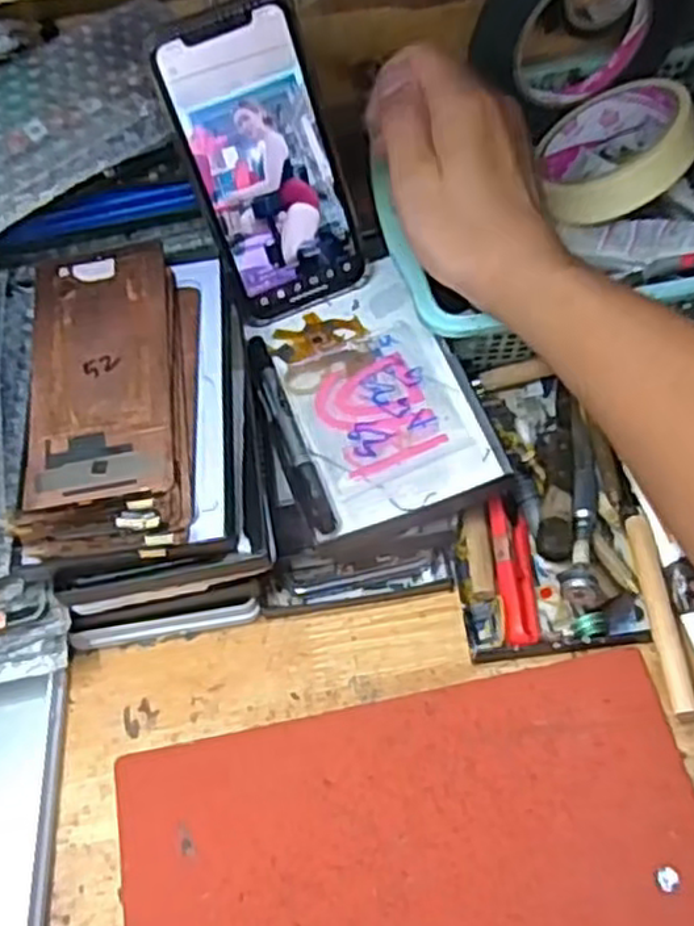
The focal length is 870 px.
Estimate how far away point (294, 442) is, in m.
0.453
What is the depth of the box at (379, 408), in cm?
47.8
